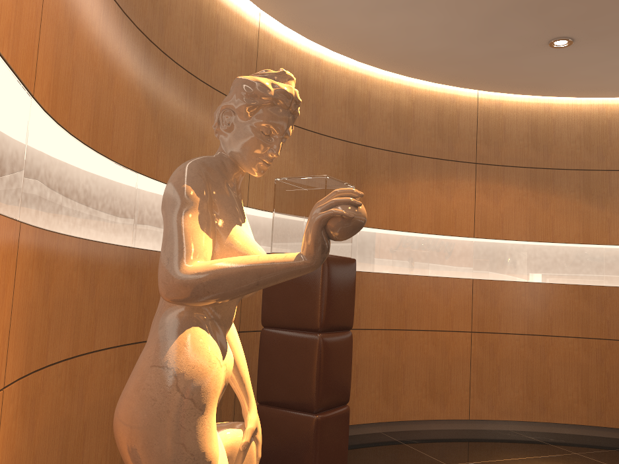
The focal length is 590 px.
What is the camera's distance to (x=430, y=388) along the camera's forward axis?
5522mm

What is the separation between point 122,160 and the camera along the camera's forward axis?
117 inches

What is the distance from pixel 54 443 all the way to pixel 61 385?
0.23 meters

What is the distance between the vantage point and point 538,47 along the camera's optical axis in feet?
15.5

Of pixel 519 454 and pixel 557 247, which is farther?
pixel 557 247

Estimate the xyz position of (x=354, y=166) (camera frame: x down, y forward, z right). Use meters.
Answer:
(-0.59, 5.27, 0.40)

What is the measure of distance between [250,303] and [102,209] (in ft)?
5.91

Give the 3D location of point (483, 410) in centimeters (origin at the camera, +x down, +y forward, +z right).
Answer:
(172, 564, 168)

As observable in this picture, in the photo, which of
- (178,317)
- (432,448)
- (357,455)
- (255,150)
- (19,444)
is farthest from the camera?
(432,448)

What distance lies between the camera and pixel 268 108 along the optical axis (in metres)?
1.42

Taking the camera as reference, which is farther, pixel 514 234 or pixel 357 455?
pixel 514 234

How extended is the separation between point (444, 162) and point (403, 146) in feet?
1.58

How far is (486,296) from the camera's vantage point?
5737mm

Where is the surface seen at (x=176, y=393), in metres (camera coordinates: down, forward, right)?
(0.32, 1.18, -0.27)

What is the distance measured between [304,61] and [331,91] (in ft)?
1.27

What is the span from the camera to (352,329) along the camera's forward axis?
5185 millimetres

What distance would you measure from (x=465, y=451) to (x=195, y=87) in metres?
3.58

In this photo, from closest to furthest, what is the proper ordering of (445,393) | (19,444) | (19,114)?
1. (19,114)
2. (19,444)
3. (445,393)

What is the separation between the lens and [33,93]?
1.87 m

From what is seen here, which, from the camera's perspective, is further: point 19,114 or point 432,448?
point 432,448

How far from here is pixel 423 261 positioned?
5.60 meters

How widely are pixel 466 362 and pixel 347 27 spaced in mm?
3283

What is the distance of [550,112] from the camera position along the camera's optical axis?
234 inches
